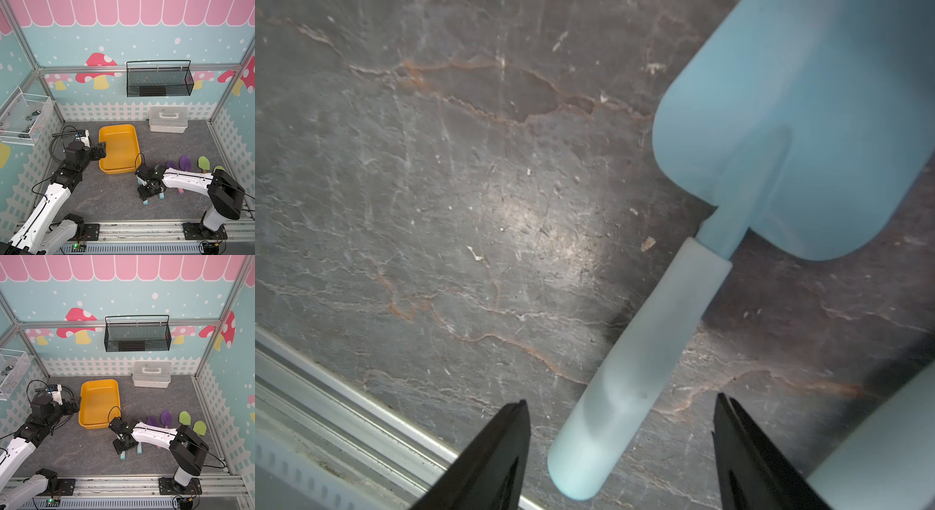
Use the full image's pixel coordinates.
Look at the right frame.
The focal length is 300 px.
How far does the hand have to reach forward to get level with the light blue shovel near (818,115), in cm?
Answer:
3.7 cm
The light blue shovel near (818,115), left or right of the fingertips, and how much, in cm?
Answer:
right: 6.1 cm
